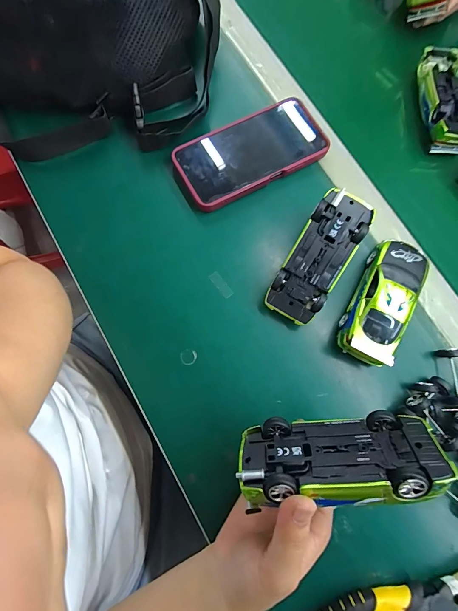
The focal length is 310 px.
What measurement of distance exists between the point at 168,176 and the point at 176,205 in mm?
35

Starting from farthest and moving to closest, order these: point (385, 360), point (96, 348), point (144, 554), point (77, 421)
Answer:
point (96, 348)
point (144, 554)
point (77, 421)
point (385, 360)

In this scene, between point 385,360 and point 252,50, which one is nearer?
point 385,360

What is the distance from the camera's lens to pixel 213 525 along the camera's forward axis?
261 mm

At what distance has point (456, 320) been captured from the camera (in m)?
0.322

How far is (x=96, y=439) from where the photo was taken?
329 mm

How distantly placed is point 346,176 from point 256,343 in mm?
225

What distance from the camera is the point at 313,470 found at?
0.199 metres

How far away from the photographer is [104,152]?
1.171 ft

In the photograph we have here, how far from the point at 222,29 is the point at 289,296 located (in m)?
0.356

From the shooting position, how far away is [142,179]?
0.353 metres

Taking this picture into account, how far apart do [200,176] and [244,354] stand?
197 mm

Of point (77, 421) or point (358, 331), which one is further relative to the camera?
point (77, 421)

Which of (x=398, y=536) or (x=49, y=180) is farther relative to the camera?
(x=49, y=180)

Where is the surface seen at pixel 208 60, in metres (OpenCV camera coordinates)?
(-0.022, -0.273, 0.346)

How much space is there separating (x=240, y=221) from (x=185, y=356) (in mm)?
155

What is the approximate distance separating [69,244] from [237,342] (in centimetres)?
20.7

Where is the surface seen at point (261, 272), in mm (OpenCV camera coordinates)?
(35, -35, 328)

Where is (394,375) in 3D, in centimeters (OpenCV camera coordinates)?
(17.1, 7.2, 32.2)

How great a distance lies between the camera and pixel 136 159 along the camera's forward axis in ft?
1.174

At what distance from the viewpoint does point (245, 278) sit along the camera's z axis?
1.072ft

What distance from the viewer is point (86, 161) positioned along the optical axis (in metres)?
0.354

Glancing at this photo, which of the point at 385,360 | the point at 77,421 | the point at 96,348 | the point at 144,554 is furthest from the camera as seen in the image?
the point at 96,348
